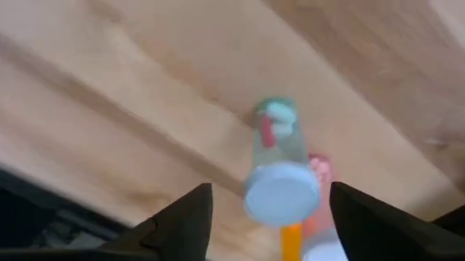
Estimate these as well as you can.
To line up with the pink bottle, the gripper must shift right.
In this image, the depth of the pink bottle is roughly 4.6 in.
